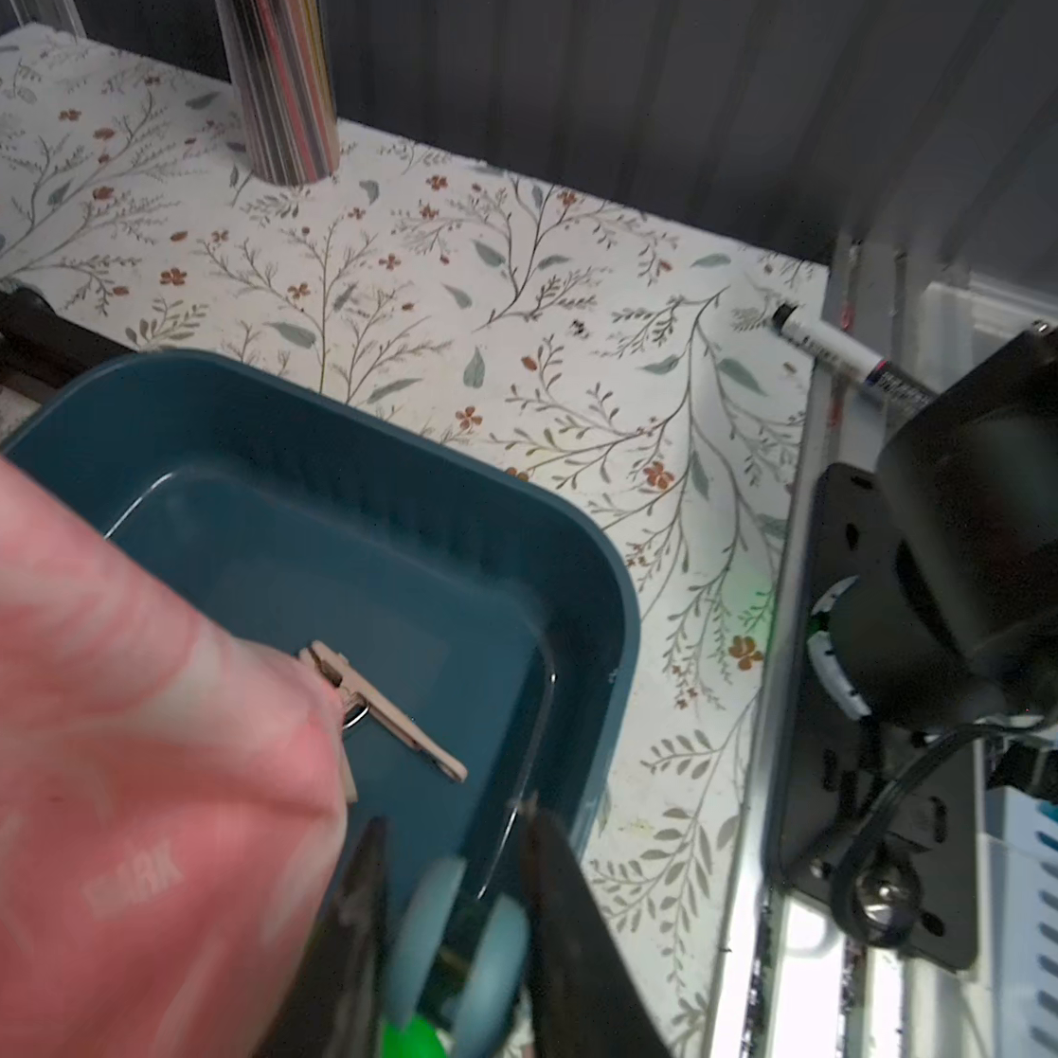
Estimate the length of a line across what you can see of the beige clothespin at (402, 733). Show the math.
Actual span: about 7.5 cm
Opposite edges: (309, 648), (455, 781)
Span in the image = sqrt((455 - 309)^2 + (781 - 648)^2) = 197 px
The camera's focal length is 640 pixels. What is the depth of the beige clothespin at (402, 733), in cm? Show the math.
Distance from the camera = focal length * actual span / span in the image = 640 * 7.5 / 197 = 24.4 cm
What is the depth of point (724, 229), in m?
0.486
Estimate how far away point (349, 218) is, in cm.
43.9
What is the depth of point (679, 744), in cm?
26.0
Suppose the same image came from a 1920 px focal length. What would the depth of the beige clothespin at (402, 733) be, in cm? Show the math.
Distance from the camera = focal length * actual span / span in the image = 1920 * 7.5 / 197 = 73.1 cm
